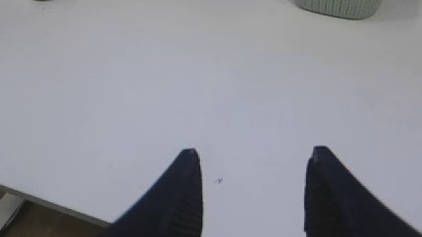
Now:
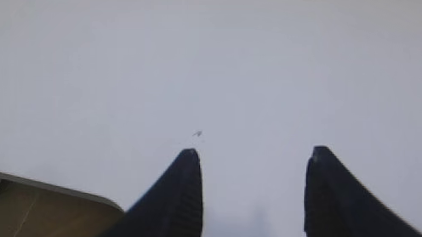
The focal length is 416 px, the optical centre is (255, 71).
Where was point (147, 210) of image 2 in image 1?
on the gripper
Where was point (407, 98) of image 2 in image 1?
[411, 168]
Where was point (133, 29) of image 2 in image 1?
[168, 82]
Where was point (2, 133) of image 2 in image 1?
[48, 167]
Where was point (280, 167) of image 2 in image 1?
[290, 221]
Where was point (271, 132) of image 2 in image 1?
[284, 187]
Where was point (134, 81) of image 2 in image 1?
[166, 130]
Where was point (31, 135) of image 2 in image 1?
[73, 171]
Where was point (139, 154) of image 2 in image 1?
hidden
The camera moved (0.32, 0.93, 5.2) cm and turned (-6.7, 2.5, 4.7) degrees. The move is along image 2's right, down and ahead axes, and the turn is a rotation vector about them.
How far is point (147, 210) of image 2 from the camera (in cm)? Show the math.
Same point in image 1: it moves with the camera, so can't triangulate
Estimated depth ≈ 8.5 cm
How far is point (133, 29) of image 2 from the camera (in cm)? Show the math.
Same point in image 1: (168, 82)
Lens distortion: small
With the camera's turn undone = (168, 82) rotated by (6.7, -2.5, -4.7) degrees = (148, 41)
Disparity in x = 148 - 133 = 15 px
Pixels from centre = 148 - 255 = -107 px
Depth = (focal length * move right - pixels from centre * move ahead) / disparity = (416 * 0.32 - (-107) * 5.2) / 15 = (133.12 - (-556.4)) / 15 = 689.52 / 15 = 46.0 cm
